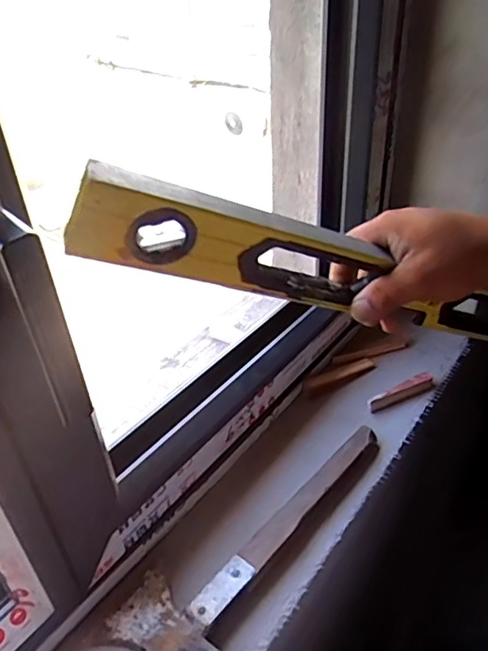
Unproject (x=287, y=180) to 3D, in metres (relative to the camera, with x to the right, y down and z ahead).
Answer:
(0.074, -0.241, 0.883)

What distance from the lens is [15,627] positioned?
1.555 feet

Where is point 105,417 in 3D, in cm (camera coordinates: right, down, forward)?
(-18.4, 12.4, 74.3)

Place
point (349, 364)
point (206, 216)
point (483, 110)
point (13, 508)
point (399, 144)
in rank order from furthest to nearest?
point (349, 364), point (399, 144), point (483, 110), point (13, 508), point (206, 216)

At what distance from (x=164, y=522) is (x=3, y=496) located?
218 mm

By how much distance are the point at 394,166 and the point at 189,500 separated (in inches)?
20.04

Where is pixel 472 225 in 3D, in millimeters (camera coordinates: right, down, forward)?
(171, -75, 386)

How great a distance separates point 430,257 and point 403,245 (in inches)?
1.17

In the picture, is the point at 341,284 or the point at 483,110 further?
the point at 483,110

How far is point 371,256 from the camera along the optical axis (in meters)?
0.408

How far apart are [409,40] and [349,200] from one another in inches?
7.92

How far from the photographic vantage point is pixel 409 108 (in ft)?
2.155

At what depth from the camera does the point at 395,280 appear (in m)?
0.400

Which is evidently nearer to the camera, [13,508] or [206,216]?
[206,216]

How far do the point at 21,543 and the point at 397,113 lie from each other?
2.030 feet

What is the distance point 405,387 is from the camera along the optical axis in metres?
0.723

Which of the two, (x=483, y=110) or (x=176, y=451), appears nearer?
(x=176, y=451)

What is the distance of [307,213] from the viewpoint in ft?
2.907

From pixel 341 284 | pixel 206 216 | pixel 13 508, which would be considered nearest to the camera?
pixel 206 216

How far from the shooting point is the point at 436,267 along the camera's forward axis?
386 mm

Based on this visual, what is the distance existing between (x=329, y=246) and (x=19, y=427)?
0.254 m

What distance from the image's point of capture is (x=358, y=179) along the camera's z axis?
2.269 ft

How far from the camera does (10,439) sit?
0.385 meters
